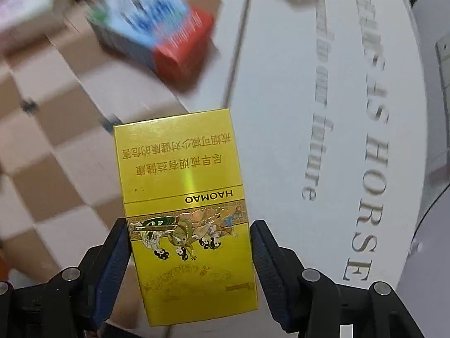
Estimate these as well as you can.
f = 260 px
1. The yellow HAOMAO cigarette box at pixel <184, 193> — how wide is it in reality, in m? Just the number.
0.054
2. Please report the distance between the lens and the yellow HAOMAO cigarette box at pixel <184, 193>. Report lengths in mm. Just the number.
112
